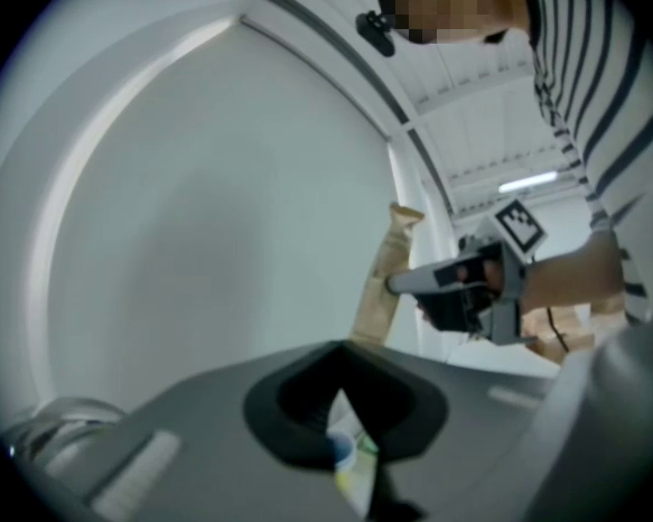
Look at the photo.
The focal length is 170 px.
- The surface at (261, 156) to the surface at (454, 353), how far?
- about 178.8cm
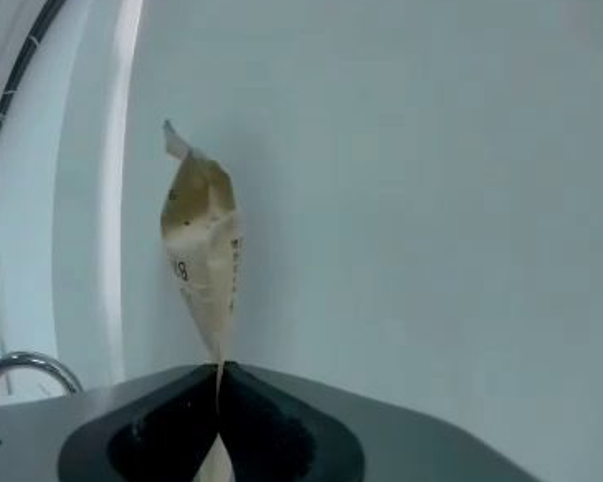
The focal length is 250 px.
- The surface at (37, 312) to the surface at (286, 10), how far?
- about 86.9cm
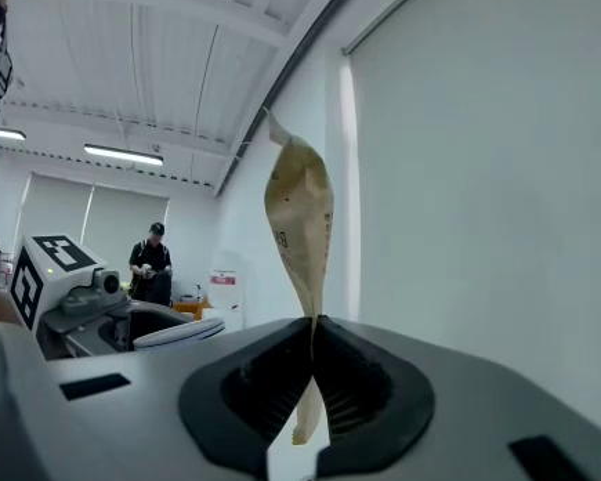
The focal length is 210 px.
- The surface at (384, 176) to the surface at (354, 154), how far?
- about 22.9cm
